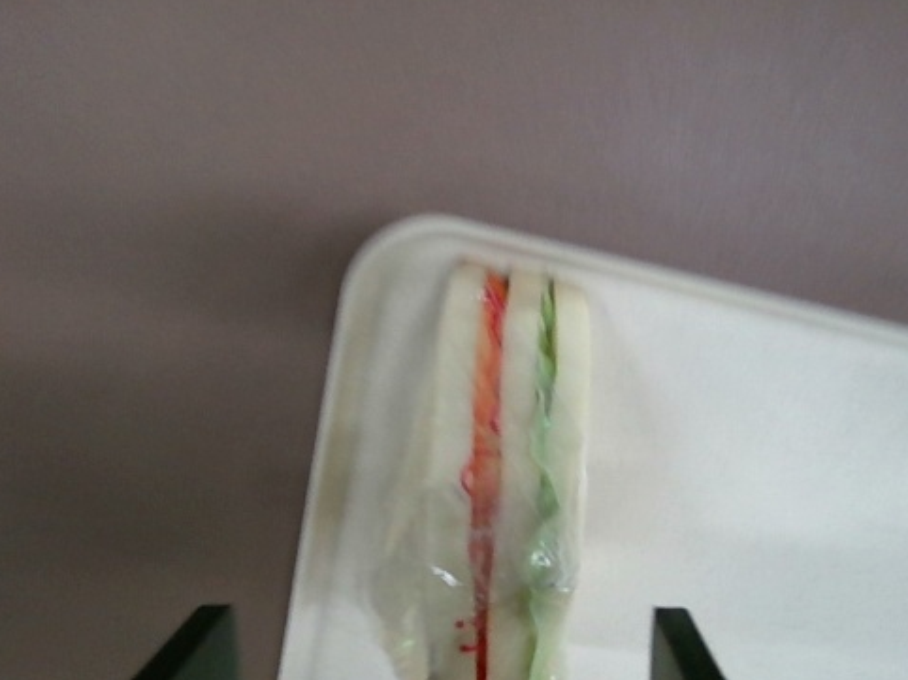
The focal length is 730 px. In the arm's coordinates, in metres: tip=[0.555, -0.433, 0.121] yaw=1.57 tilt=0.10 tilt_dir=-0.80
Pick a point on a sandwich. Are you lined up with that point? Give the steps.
Sandwich: pixel (500, 518)
Spot straight below the gripper: (470, 537)
Gap right in the picture ≈ 0.008 m
Gap up in the picture ≈ 0.004 m
Picture right, in the arm's axes = (cos(yaw), sin(yaw)) = (cos(1.57), sin(1.57)) = (0.001, 1.000)
Picture up, in the arm's axes = (-sin(yaw), cos(yaw)) = (-1.000, 0.001)
Move = gap right · picture right + gap up · picture up = 0.008 · (0.001, 1.000) + 0.004 · (-1.000, 0.001) = (-0.004, 0.008) m
Target = tip + move = (0.555, -0.433) + (-0.004, 0.008) = (0.551, -0.425) m
Distance to move = √((-0.004)² + 0.008²) = 0.009 m
Lined up (within 0.02 m)? 0.009 < 0.02, so yes
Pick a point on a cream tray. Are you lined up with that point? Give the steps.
Cream tray: pixel (841, 545)
Spot straight below the gripper: (470, 537)
Gap right in the picture ≈ 0.133 m
Gap up in the picture ≈ -0.037 m
Picture right, in the arm's axes = (cos(yaw), sin(yaw)) = (cos(1.57), sin(1.57)) = (0.001, 1.000)
Picture up, in the arm's axes = (-sin(yaw), cos(yaw)) = (-1.000, 0.001)
Move = gap right · picture right + gap up · picture up = 0.133 · (0.001, 1.000) + (-0.037) · (-1.000, 0.001) = (0.037, 0.133) m
Target = tip + move = (0.555, -0.433) + (0.037, 0.133) = (0.592, -0.300) m
Distance to move = √(0.037² + 0.133²) = 0.138 m
Lined up (within 0.02 m)? 0.138 ≥ 0.02, so no
